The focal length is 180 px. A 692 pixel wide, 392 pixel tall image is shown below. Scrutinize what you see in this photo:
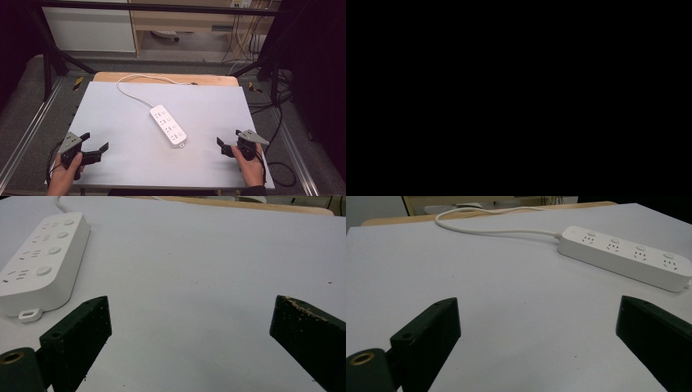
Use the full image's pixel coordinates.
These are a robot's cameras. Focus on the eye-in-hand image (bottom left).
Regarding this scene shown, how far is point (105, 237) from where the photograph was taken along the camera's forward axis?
30.6cm

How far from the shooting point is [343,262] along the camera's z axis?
0.695ft

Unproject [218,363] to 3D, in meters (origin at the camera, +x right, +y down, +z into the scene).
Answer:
(0.035, 0.054, 0.137)

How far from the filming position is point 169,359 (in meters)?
0.143

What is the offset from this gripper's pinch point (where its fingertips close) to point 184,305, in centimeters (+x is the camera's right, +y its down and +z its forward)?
(0.3, 0.6, 6.9)

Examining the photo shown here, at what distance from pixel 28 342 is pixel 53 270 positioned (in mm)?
75

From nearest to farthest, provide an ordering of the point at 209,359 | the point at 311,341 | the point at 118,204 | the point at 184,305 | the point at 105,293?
1. the point at 311,341
2. the point at 209,359
3. the point at 184,305
4. the point at 105,293
5. the point at 118,204

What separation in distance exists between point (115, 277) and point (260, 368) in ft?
0.602

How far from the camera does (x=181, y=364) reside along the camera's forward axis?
139 millimetres

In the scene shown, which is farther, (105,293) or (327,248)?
(327,248)

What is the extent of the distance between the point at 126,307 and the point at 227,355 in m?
0.109

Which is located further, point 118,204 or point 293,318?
point 118,204

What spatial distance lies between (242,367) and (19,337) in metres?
0.203

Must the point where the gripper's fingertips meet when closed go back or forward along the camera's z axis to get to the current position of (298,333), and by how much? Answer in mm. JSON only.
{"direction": "back", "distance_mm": 36}

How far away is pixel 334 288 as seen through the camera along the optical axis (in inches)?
7.22

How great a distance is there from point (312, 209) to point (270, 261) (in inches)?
10.84

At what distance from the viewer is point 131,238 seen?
295 millimetres

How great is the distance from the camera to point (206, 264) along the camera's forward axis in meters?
0.230

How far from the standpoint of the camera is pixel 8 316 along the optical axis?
0.189 meters

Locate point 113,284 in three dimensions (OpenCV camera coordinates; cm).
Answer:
(-7.1, -1.1, 21.4)

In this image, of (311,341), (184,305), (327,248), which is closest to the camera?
(311,341)

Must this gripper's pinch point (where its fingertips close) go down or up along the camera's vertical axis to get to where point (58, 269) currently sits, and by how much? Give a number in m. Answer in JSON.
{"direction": "up", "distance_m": 0.033}

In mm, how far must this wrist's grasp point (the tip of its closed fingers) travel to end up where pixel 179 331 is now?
56

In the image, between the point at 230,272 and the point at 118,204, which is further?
the point at 118,204

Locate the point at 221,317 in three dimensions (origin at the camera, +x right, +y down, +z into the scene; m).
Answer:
(0.046, 0.022, 0.168)

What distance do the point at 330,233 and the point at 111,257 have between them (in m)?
0.326

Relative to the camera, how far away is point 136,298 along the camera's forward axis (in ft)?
0.638
